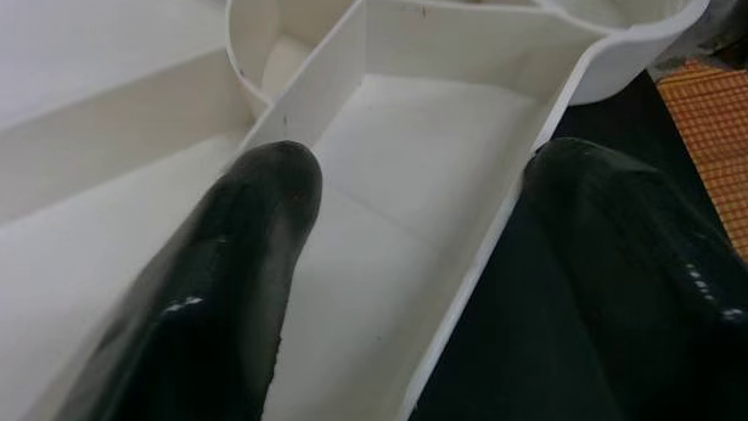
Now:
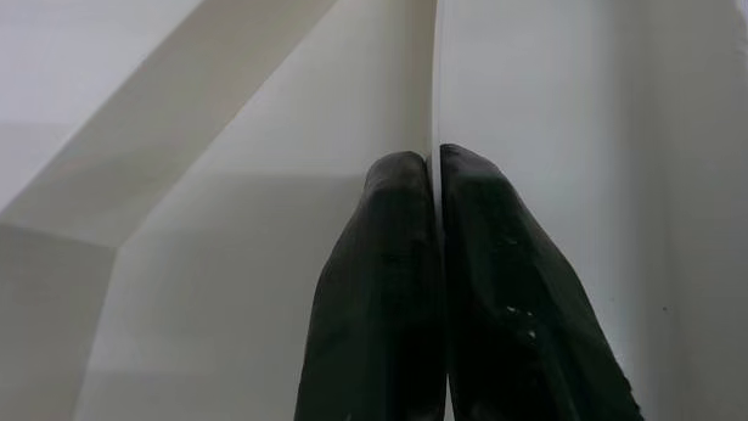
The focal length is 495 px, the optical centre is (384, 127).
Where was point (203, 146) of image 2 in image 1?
out of view
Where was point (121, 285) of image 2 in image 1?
out of view
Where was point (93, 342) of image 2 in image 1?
out of view
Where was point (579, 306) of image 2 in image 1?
on the gripper
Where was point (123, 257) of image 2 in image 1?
out of view
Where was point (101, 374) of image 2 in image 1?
out of view
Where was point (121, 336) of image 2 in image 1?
out of view
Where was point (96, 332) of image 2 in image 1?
out of view
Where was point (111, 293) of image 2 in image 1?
out of view
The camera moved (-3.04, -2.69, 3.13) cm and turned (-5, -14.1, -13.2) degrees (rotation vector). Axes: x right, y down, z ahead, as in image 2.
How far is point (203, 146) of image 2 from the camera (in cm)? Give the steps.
Match in image 1: out of view, so can't triangulate
Depth ~ 12.5 cm
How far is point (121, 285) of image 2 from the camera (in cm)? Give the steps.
Match in image 1: out of view, so can't triangulate
Depth ~ 11.9 cm
